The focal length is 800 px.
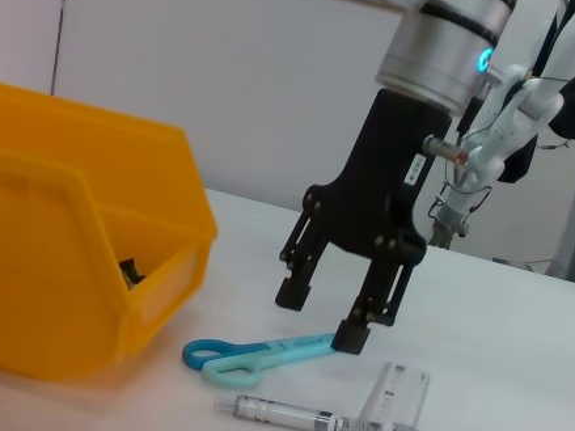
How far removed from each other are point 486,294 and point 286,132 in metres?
0.26

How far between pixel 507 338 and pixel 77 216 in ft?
1.17

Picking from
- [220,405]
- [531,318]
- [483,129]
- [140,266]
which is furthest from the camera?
[483,129]

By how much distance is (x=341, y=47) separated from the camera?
783mm

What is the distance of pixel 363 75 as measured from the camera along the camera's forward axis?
0.78 metres

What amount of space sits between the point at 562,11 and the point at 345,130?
4.471ft

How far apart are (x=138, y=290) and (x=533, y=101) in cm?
156.0

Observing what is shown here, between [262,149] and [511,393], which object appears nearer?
[511,393]

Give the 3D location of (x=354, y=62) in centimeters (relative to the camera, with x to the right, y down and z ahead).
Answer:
(6.6, -15.2, 78.3)

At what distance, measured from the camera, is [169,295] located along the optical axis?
448 millimetres

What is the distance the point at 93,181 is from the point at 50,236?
12.4cm

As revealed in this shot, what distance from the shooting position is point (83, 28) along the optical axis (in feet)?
2.73

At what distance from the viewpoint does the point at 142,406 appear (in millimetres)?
414

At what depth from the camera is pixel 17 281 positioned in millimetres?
394

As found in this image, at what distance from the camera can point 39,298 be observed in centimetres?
39.4

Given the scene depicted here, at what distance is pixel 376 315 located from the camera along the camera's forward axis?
457 mm

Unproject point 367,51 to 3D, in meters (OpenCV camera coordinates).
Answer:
(0.078, -0.161, 0.779)

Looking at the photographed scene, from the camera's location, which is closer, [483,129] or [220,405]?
[220,405]

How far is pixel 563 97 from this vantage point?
1.89 metres

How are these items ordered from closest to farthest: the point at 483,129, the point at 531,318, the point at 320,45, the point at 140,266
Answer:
the point at 140,266 → the point at 531,318 → the point at 320,45 → the point at 483,129

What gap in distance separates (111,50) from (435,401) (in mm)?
526

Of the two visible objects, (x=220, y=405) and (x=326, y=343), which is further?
(x=326, y=343)

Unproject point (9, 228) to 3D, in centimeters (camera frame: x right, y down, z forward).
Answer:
(-13.2, 0.6, 38.5)
